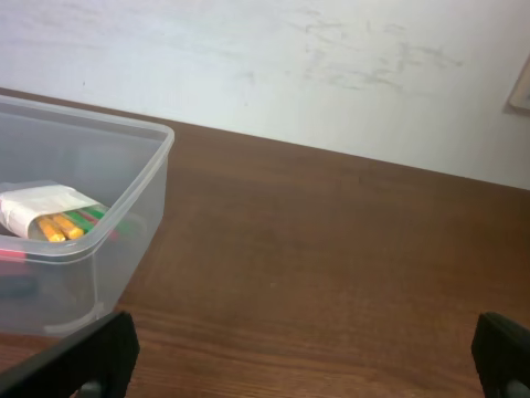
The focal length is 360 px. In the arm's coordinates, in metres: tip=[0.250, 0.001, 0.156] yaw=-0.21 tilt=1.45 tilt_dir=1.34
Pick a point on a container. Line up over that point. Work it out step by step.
Container: at (24, 142)
Going straight down, the gripper lands: below the image
Offset right in the image ≈ -0.259 m
Offset up in the image ≈ 0.259 m
Image right, in the arm's axes = (cos(yaw), sin(yaw)) = (cos(-0.21), sin(-0.21)) = (0.978, -0.208)
Image up, in the arm's axes = (-sin(yaw), cos(yaw)) = (0.208, 0.978)
Move = offset right · image right + offset up · image up = -0.259 · (0.978, -0.208) + 0.259 · (0.208, 0.978) = (-0.199, 0.307) m
Target = tip + move = (0.250, 0.001) + (-0.199, 0.307) = (0.051, 0.308) m
Distance to move = √((-0.199)² + 0.307²) = 0.366 m
Already lined up (within 0.02 m)? 0.366 ≥ 0.02, so no
